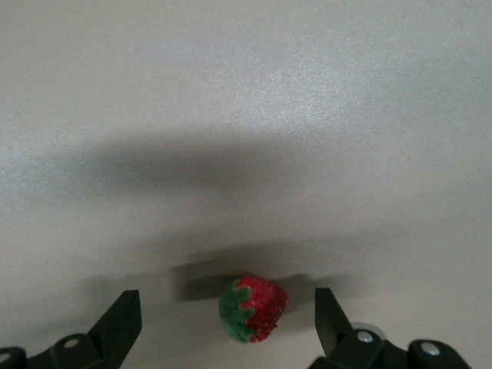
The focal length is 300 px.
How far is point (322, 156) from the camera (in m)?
0.151
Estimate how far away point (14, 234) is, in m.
0.156
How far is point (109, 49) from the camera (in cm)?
14.0
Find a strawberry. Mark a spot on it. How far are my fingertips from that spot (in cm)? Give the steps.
Where the fingertips would meet: at (228, 294), depth ≈ 16.4 cm
Strawberry: at (251, 304), depth ≈ 14.2 cm
Forward = object depth − fingertip depth = 14.2 − 16.4 = -2.2 cm
Right of the fingertips ≈ 1.3 cm
Down from the fingertips ≈ -0.3 cm
Total distance = √(forward² + right² + down²) = √((-2.2)² + 1.3² + (-0.3)²) = 2.6 cm
